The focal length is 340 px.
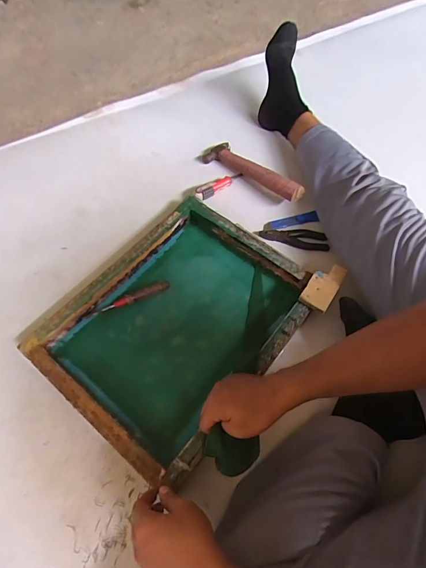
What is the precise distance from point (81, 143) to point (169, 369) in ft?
2.012

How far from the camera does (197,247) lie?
2.297ft

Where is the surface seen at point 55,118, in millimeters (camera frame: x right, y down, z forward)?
(-430, -451, 928)

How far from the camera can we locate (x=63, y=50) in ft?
3.276

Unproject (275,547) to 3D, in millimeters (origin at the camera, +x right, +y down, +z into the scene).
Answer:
(73, 311, 400)

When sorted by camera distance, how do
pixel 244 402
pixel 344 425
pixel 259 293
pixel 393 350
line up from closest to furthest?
pixel 393 350 → pixel 244 402 → pixel 344 425 → pixel 259 293

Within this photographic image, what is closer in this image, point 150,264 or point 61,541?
point 61,541

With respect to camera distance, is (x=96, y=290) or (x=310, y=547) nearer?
(x=310, y=547)

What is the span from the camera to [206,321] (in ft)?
2.057

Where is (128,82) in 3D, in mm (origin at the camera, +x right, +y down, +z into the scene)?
(-257, -613, 1033)

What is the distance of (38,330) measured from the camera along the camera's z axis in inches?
22.80

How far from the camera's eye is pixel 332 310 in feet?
2.015

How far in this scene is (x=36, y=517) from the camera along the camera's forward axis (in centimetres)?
47.8

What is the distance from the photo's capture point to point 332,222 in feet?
2.313

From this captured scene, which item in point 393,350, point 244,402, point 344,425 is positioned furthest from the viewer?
point 344,425

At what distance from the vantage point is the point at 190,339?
614 mm

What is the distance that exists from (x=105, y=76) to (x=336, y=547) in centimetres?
121.1

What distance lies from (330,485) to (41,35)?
1.318 m

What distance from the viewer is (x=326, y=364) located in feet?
1.324

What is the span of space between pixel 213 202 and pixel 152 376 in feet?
1.315

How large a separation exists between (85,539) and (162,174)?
754 millimetres

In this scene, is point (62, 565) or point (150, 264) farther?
point (150, 264)

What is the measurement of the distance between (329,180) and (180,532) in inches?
25.24
